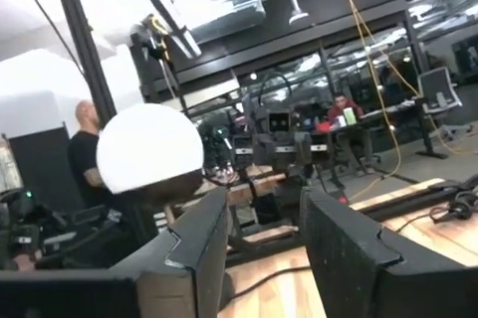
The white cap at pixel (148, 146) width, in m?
I'd say 0.18m.
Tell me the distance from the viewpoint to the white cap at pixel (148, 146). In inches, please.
Roughly 22in.
